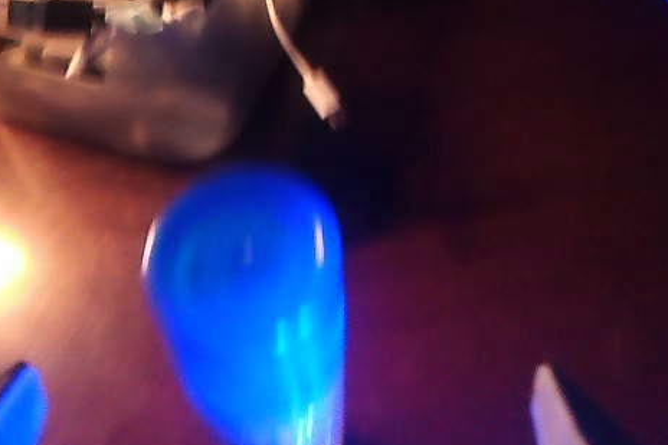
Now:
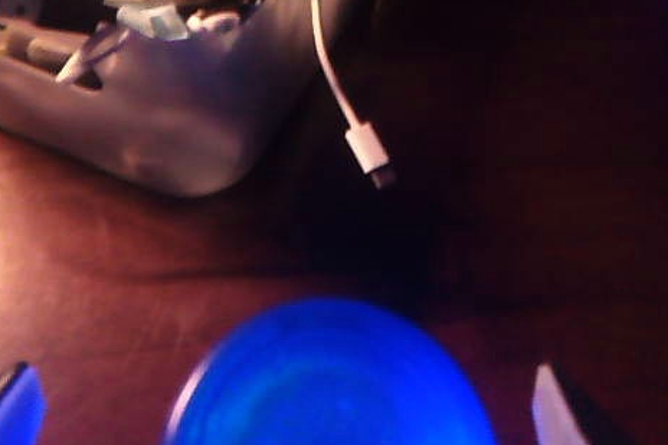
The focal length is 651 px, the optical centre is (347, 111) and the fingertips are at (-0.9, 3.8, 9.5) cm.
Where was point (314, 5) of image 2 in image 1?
out of view
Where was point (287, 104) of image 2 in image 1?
[265, 72]
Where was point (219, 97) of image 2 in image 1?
[200, 73]
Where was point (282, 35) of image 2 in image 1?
[247, 15]
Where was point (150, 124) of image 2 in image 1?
[149, 105]
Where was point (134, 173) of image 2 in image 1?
[143, 149]
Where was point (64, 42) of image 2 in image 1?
[67, 47]
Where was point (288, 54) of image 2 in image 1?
[255, 30]
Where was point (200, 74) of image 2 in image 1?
[183, 56]
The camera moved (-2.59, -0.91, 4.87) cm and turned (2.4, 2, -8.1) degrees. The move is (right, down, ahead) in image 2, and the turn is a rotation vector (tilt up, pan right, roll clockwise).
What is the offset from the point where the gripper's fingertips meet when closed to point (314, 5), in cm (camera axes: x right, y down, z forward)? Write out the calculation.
In image 1: out of view, so can't triangulate
Depth by eye ≈ 23.1 cm
Right of the camera = (x − centre x) × depth / focal length = (314 − 347) × 23.1 / 651 = -1.2 cm
Down from the camera = (y − centre y) × depth / focal length = (5 − 111) × 23.1 / 651 = -3.8 cm
From the fingertips = (right, down, depth) − fingertips = (-1.2, -3.8, 23.1) − (-0.9, 3.8, 9.5) = (-0.3, -7.6, 13.6) cm
Between the fingers? no
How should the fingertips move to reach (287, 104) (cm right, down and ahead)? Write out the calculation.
In image 1: (265, 72)
Lens distortion: small
Without the rotation = (265, 72) rotated by (-2.4, -2, 8.1) degrees = (246, 86)
Shift in x = 246 − 287 = -41 px
Pixels from centre = 246 − 347 = -101 px
Depth = (focal length × move right − pixels from centre × move ahead) / shift = (651 × (-2.59) − (-101) × 4.87) / (-41) = (-1686.09 − (-491.87)) / (-41) = -1194.22 / (-41) = 29.1 cm
Right of the camera = (x − centre x) × depth / focal length = (287 − 347) × 29.1 / 651 = -2.7 cm
Down from the camera = (y − centre y) × depth / focal length = (104 − 111) × 29.1 / 651 = -0.3 cm
From the fingertips = (right, down, depth) − fingertips = (-2.7, -0.3, 29.1) − (-0.9, 3.8, 9.5) = (-1.8, -4.1, 19.6) cm
Between the fingers? no
